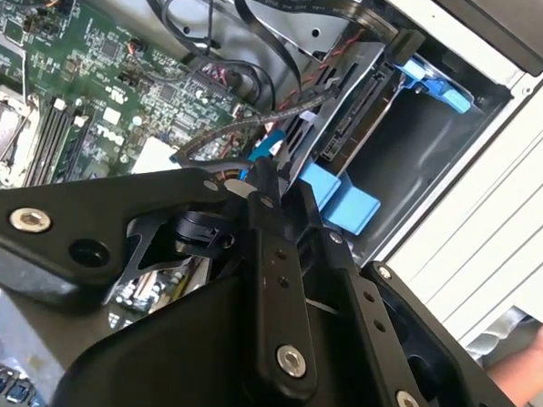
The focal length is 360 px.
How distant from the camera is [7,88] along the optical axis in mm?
311

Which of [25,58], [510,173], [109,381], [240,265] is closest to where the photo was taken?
[109,381]

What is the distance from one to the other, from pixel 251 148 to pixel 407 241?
0.694ft

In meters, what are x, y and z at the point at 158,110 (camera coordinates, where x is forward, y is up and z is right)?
(0.327, 0.085, -0.104)

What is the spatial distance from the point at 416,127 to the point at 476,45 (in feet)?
0.309

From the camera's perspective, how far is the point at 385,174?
0.263 metres

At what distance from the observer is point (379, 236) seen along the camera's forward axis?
23.1 centimetres

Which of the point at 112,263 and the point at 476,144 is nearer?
the point at 112,263

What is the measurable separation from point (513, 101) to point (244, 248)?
6.48 inches

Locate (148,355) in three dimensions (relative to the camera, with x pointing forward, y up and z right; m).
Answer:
(0.062, -0.026, -0.021)

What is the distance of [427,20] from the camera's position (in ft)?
0.536

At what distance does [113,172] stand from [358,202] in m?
0.250

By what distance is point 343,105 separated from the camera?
0.202 m

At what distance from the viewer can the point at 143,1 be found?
0.300m

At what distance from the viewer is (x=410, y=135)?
262 mm

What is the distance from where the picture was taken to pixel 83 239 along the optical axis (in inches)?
2.80

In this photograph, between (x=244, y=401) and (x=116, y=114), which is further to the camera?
(x=116, y=114)

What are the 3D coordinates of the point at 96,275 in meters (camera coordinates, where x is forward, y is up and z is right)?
(0.067, -0.013, -0.033)

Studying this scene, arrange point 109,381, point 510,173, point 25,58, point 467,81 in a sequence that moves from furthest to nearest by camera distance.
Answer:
point 510,173 > point 25,58 > point 467,81 > point 109,381

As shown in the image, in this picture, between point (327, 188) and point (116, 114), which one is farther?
point (116, 114)

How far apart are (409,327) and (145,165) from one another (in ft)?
0.973

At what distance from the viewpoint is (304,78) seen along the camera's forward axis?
0.270m

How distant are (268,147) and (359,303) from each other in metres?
0.173
